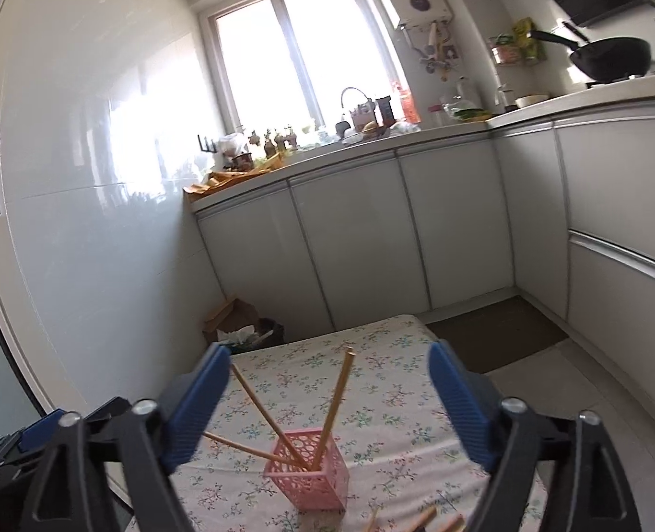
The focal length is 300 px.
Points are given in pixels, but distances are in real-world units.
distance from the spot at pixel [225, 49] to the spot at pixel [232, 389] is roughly 2.0 m
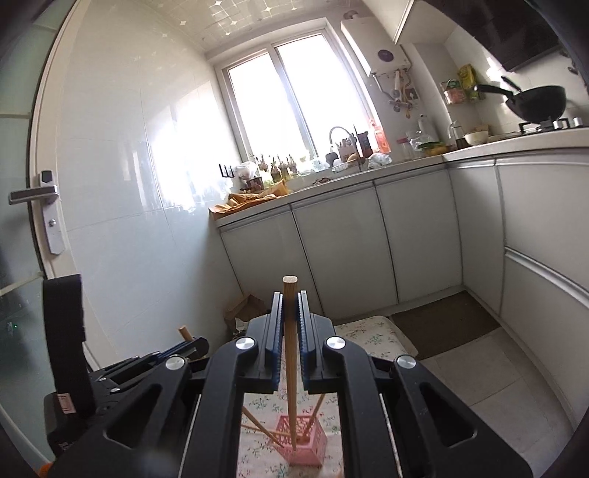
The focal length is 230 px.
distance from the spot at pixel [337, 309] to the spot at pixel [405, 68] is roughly 1.7 m
